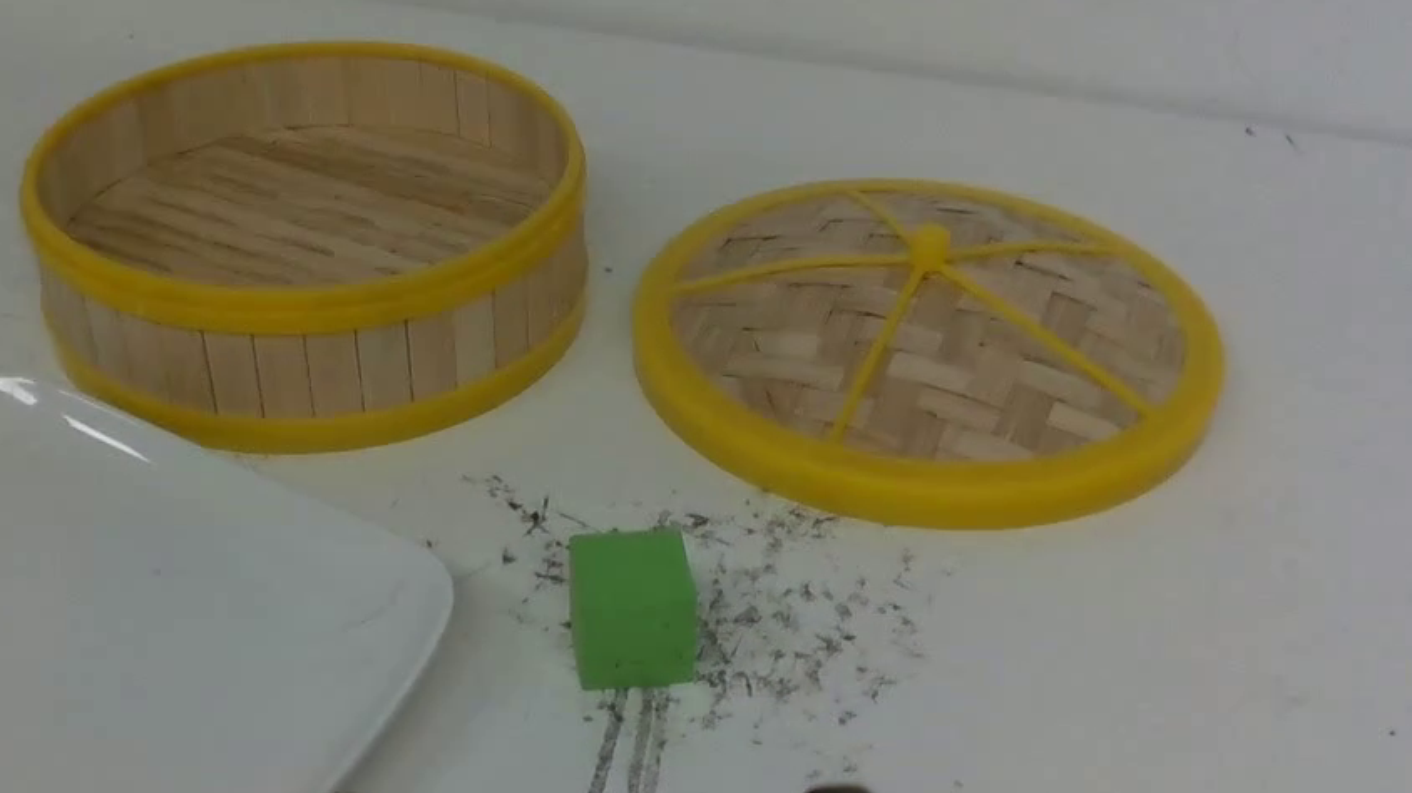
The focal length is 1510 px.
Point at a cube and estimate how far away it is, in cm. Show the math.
Pixel: (633, 588)
Edges: (630, 532), (637, 686)
Size in pixels = sqrt((637 - 630)^2 + (686 - 532)^2) = 154 px
Actual size: about 4.7 cm
Distance from the camera = focal length * actual size / size in pixels = 1510 * 4.7 / 154 = 46.1 cm
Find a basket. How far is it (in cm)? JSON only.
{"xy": [305, 203], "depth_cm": 64.2}
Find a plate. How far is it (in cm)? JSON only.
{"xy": [134, 663], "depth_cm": 46.5}
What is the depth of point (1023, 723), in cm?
44.9
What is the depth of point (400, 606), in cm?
46.9
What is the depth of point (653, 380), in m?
0.567
